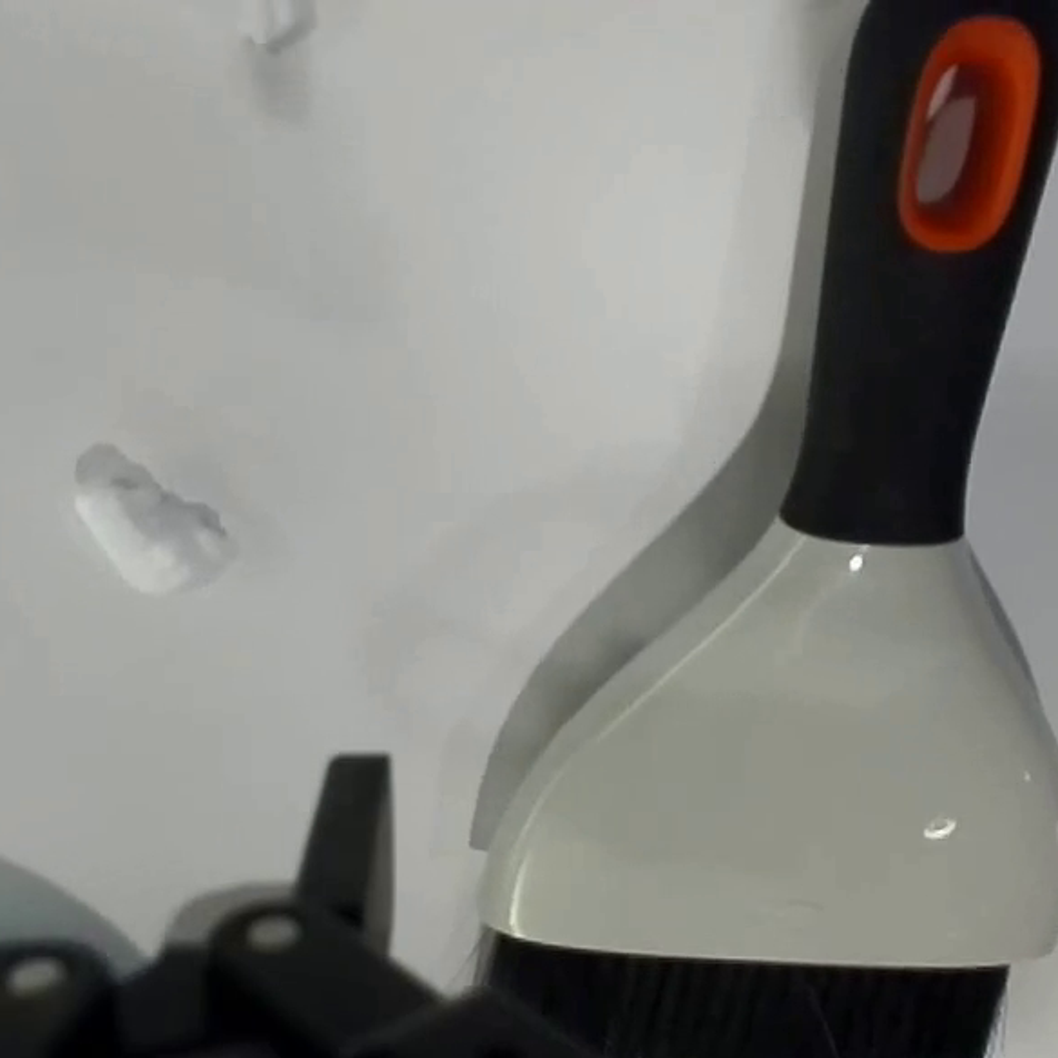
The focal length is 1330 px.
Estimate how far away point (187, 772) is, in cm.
34.1
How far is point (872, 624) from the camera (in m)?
0.282
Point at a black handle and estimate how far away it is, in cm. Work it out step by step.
Position in the image: (923, 265)
Edges: (826, 250), (1016, 280)
Size in the image = sqrt((1016 - 826)**2 + (280 - 250)**2) = 192 px
Physical size ~ 3.3 cm
Distance from the camera = focal length * physical size / size in the image = 1330 * 3.3 / 192 = 22.9 cm
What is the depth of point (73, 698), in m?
0.328
